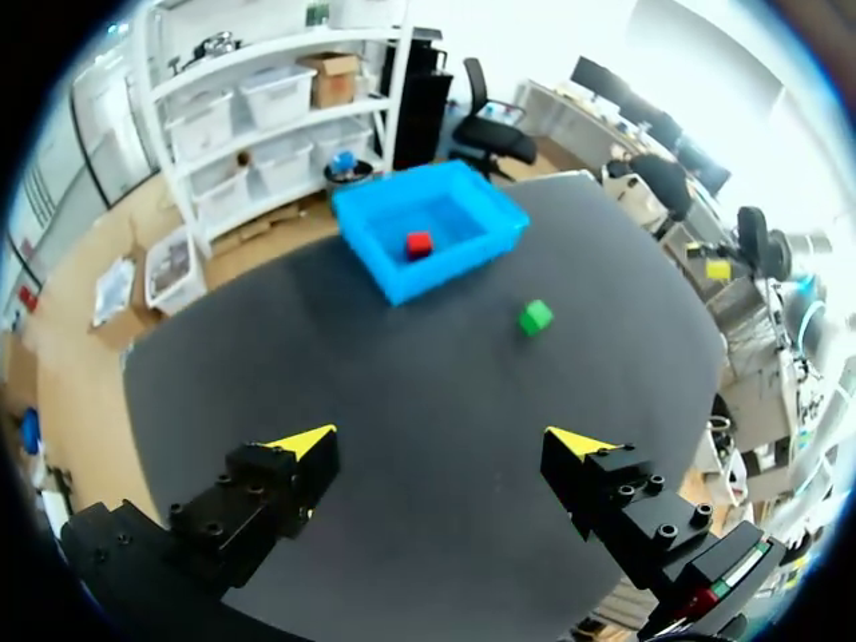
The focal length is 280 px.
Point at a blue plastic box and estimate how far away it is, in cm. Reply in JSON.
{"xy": [474, 221], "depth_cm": 45.0}
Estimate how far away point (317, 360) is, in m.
0.30
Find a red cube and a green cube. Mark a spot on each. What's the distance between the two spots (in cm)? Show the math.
Red cube: pixel (420, 246), depth ≈ 36.2 cm
Green cube: pixel (537, 317), depth ≈ 34.9 cm
Gap in the image plane ≈ 17.7 cm
Depth gap = 36.2 − 34.9 = 1.3 cm
Straight-line distance = √(gap in the image plane² + depth gap²) = √(17.7² + 1.3²) = 17.7 cm
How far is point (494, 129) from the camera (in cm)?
136.2
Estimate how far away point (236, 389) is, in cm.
25.4
